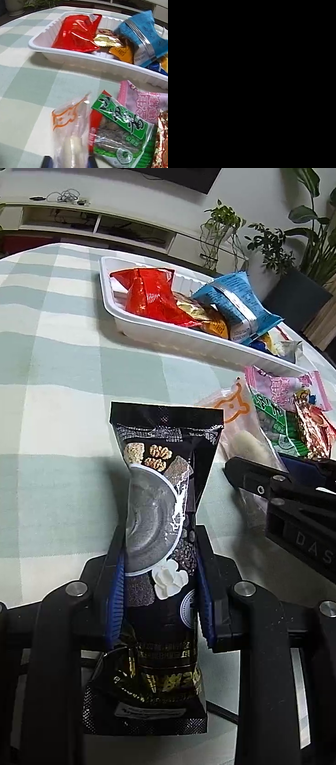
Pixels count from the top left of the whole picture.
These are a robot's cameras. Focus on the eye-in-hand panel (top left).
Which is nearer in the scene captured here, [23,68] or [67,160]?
[67,160]

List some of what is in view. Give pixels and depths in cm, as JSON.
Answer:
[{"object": "green foil packet", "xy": [120, 138], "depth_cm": 12.1}]

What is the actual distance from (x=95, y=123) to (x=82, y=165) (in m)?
0.04

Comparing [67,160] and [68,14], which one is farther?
[68,14]

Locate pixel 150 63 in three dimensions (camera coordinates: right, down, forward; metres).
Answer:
(0.093, -0.033, 0.198)

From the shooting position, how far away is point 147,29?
0.650 feet

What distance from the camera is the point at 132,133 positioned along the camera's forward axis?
0.12 meters

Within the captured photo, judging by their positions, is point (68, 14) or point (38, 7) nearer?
point (68, 14)

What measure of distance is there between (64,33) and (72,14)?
0.466ft

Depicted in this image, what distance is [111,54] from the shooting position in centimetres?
21.6

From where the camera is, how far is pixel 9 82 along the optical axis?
0.17 meters

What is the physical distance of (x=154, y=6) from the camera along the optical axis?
1.44 meters

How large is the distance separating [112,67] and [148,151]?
10.4cm

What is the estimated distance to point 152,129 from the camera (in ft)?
0.42

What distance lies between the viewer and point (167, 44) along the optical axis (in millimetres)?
188

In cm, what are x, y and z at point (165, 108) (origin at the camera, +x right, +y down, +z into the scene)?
(8.1, 1.9, 13.2)

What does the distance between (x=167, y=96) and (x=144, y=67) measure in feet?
0.25

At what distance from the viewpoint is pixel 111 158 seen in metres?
0.11
